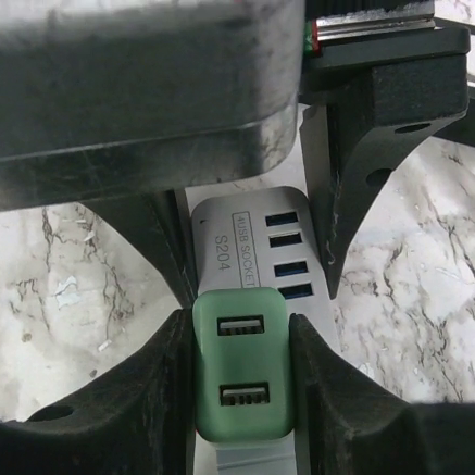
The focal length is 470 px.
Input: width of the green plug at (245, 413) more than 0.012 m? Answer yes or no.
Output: yes
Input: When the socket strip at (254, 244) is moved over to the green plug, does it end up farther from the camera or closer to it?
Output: closer
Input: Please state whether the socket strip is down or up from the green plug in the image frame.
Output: up
